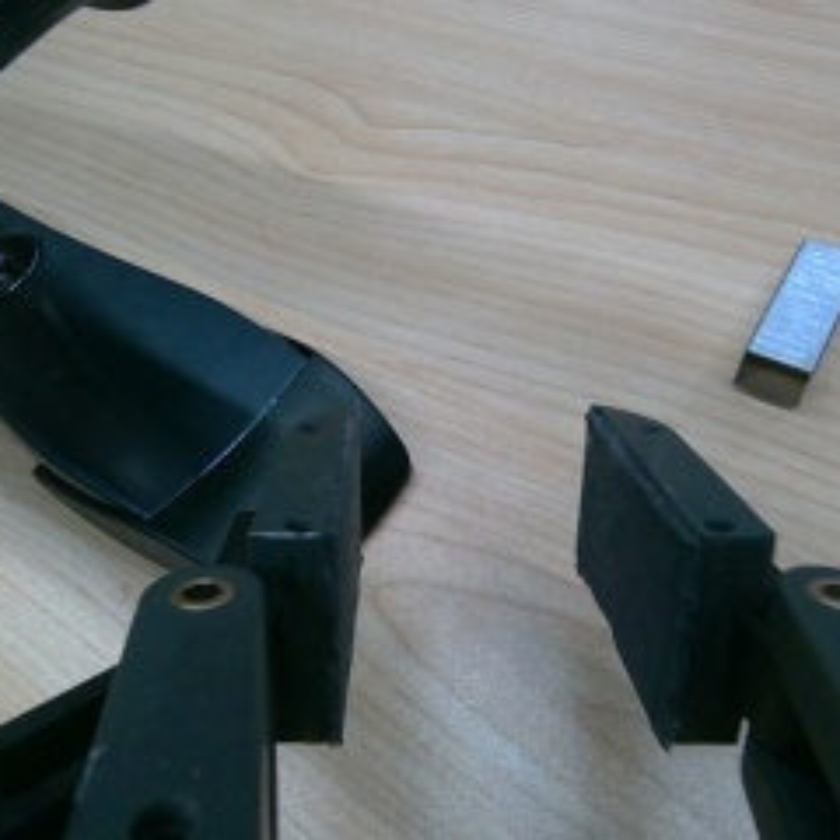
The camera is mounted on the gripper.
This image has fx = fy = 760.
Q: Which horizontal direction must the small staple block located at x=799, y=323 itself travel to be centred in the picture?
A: Left
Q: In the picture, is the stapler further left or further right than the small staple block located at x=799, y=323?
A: Left
